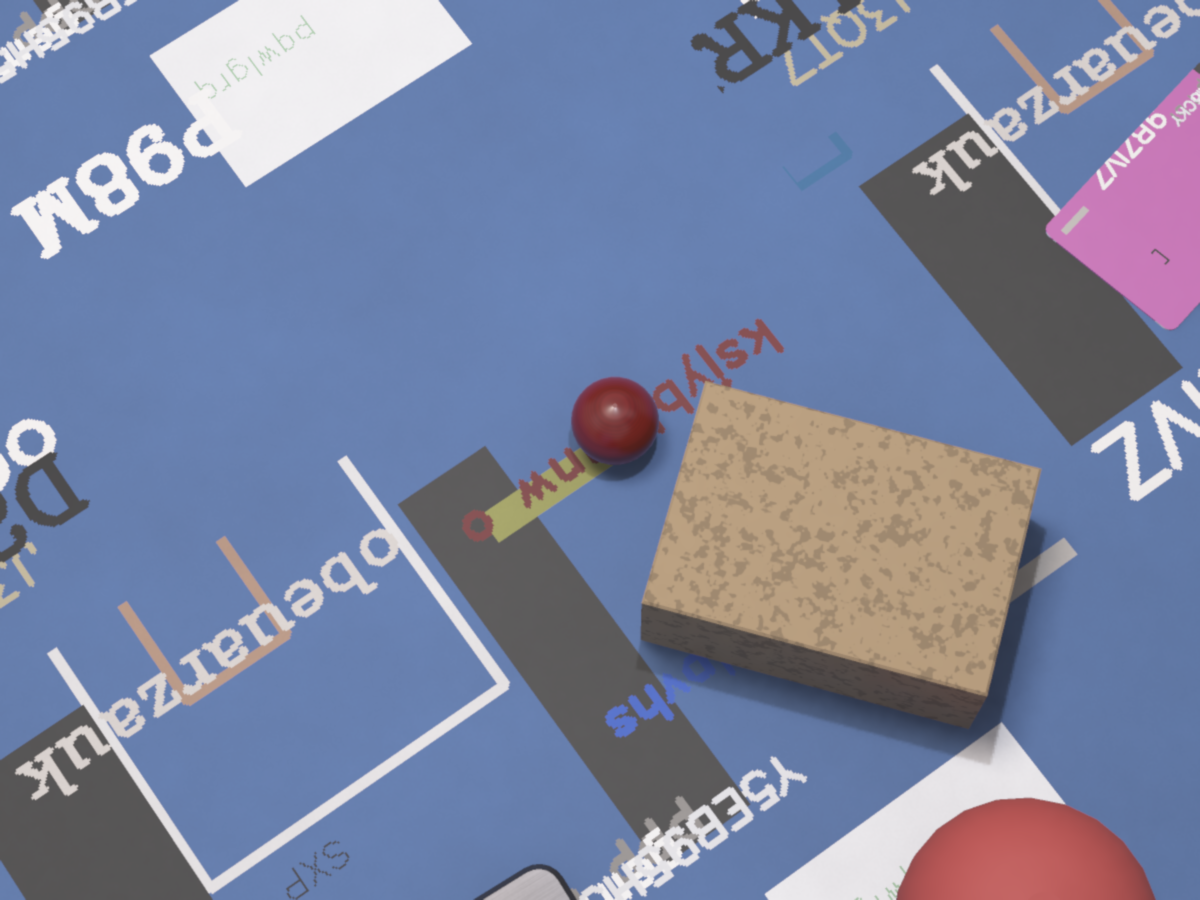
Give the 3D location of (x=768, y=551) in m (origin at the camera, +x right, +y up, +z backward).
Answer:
(0.050, -0.030, -0.776)

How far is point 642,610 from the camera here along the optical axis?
0.78 m

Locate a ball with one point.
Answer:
(615,420)

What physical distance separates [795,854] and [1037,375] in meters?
0.17

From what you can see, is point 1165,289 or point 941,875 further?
point 1165,289

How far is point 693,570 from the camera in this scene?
77.4 centimetres

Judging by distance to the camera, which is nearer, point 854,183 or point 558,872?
point 558,872

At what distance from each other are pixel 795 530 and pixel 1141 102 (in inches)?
8.21

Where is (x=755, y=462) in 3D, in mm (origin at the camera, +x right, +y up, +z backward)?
(47, -4, -785)

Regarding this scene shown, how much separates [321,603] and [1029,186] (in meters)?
0.27

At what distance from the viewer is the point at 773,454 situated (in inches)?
30.95

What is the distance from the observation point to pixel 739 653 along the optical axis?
0.79 meters

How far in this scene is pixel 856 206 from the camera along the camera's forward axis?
860mm

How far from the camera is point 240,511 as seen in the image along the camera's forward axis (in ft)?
2.71

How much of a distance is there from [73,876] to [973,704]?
27.6 cm

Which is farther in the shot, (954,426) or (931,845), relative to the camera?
(954,426)

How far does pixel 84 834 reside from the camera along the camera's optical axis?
0.79 meters

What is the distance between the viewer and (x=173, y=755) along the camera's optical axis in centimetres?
80.2
